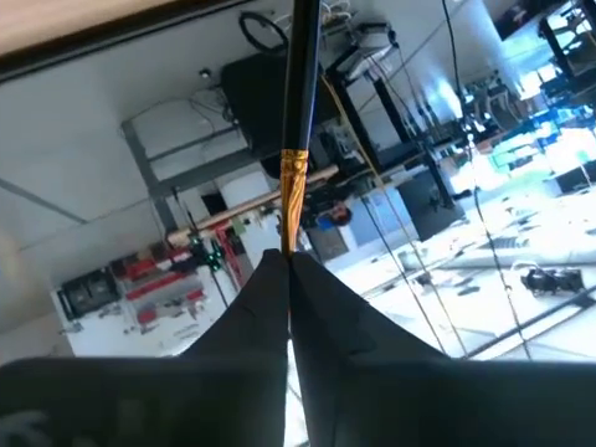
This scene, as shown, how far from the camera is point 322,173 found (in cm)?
279.0

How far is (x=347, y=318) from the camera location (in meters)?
0.07

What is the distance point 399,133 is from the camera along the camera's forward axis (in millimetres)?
3446

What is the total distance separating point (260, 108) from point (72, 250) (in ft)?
11.51

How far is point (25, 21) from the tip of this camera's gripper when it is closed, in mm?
410

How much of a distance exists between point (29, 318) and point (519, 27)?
6665 mm

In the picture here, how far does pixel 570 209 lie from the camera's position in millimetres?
4896

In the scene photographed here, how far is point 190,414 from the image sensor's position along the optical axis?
3.6 cm

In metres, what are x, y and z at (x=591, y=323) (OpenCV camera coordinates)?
(2.686, 0.922, 3.964)

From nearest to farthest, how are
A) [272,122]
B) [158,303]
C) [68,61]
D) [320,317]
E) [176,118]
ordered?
[320,317] → [68,61] → [272,122] → [176,118] → [158,303]

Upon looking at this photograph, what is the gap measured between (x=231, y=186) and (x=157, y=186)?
189.0cm

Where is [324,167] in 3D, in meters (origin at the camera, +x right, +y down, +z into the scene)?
(0.177, -0.392, 2.837)

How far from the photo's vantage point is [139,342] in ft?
17.00

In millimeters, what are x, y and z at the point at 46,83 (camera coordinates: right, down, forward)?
(-1247, -695, 1866)

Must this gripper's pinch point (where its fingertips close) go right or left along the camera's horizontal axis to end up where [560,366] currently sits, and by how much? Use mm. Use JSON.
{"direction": "right", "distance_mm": 24}

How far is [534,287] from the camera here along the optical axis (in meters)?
4.80

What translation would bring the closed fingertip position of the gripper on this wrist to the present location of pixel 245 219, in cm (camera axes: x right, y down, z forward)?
(-38.7, -5.0, 278.0)

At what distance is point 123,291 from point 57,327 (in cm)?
111.5

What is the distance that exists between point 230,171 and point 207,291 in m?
3.00

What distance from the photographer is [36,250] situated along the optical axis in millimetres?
4235

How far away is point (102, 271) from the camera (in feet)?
16.75

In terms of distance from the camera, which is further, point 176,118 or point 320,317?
point 176,118

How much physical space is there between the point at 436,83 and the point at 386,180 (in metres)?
2.44

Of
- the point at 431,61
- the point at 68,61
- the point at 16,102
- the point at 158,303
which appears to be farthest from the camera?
the point at 158,303

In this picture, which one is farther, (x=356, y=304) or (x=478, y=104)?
(x=478, y=104)

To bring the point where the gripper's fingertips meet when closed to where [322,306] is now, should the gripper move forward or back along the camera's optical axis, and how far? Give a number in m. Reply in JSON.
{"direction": "back", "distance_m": 0.033}

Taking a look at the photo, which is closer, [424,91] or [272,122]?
[272,122]
